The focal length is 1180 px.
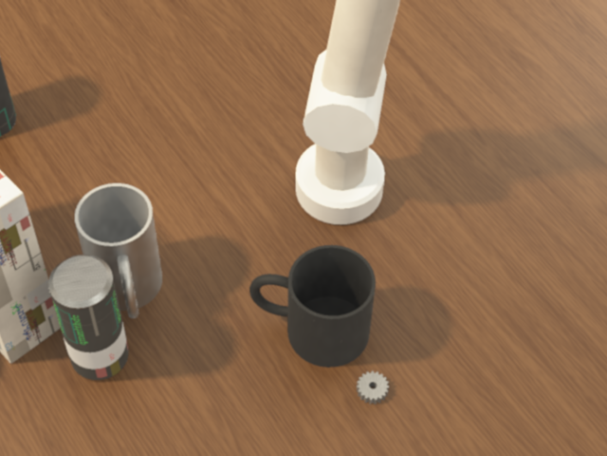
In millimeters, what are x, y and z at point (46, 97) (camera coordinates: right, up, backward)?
(-276, 140, -1271)

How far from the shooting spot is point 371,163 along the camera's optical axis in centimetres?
118.2

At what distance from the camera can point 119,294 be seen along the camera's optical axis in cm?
109.6

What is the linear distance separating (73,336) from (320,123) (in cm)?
28.8

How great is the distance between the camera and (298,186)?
3.857 ft

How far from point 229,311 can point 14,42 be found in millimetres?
428

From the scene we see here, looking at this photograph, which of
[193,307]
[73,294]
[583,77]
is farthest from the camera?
[583,77]

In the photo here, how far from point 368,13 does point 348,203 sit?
0.244 m

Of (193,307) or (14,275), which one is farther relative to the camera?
(193,307)

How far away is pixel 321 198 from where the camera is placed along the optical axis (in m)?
1.156

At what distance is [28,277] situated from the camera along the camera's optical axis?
3.335 ft

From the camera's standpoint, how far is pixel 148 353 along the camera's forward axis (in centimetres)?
109.3

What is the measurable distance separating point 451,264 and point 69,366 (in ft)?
1.242

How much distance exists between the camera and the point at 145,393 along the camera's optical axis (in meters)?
1.069

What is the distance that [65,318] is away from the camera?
3.243 feet

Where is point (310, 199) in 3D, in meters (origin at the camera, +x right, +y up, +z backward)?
(0.007, 0.029, -1.161)

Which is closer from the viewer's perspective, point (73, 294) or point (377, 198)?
point (73, 294)

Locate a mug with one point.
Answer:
(131,256)
